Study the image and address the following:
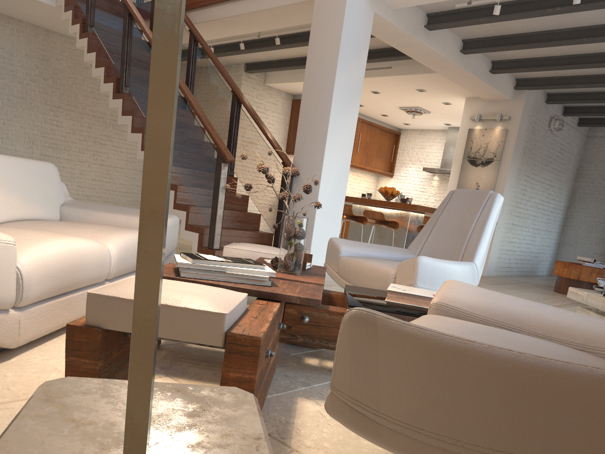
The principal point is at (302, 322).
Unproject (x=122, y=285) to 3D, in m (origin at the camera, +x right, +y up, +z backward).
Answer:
(-0.53, 0.11, -1.52)

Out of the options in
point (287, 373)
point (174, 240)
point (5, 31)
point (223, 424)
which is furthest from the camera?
point (5, 31)

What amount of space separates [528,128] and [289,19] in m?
4.33

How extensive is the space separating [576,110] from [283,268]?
29.1ft

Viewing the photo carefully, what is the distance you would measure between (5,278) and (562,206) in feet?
35.5

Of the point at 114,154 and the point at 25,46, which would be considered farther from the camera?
the point at 114,154

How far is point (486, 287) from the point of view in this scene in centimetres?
683

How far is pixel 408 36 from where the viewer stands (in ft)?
19.4

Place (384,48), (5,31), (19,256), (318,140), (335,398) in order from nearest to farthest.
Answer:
(335,398)
(19,256)
(318,140)
(384,48)
(5,31)

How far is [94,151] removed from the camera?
9364 millimetres

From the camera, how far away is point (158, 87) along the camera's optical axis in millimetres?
296

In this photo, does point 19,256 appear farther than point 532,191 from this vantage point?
No

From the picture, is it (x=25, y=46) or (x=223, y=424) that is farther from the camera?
(x=25, y=46)

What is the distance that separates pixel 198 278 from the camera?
2.01 metres

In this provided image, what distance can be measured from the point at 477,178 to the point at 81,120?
6.89 m

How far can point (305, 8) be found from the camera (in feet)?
19.2

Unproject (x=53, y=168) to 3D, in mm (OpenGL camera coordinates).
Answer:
(-1628, 1008, -3367)

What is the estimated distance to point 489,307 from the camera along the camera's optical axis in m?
1.73

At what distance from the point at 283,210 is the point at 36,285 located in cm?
393

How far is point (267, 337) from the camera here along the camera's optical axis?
5.28ft

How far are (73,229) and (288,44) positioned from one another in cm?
592

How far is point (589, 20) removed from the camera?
5.49 m

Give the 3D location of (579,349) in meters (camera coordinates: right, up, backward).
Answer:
(0.83, -0.08, -1.55)
